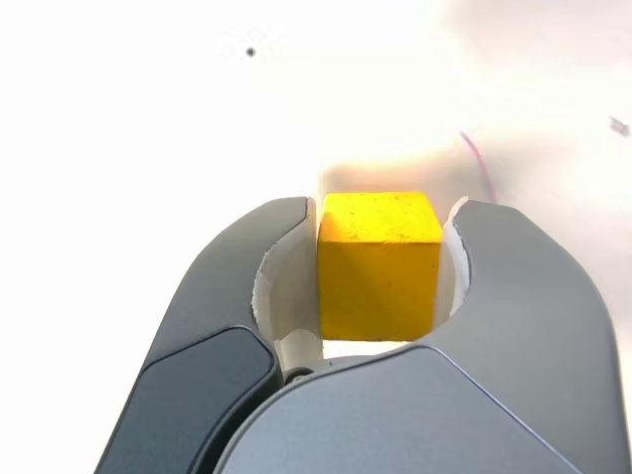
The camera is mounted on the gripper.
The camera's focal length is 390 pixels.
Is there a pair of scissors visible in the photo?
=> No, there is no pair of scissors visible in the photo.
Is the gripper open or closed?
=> The gripper is partly open, with its jaws on either side of a block.
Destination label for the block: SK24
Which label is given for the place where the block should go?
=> The label is SK24.
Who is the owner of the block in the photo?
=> The photo cannot tell.
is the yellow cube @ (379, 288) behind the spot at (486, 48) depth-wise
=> no
